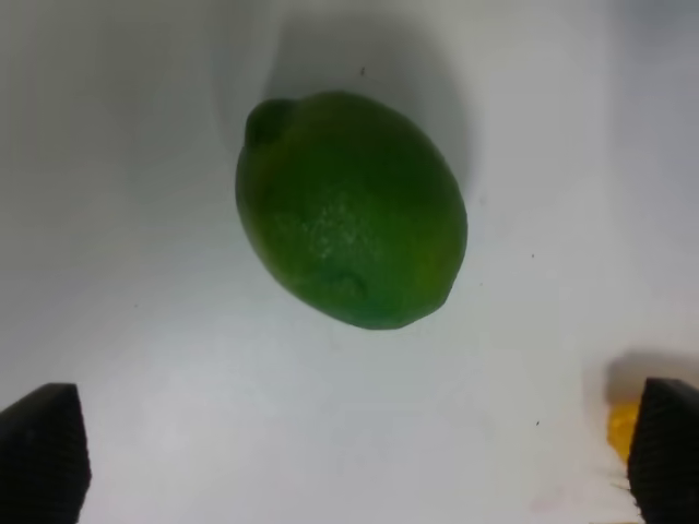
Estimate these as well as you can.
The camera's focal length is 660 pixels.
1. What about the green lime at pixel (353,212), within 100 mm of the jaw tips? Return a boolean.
True
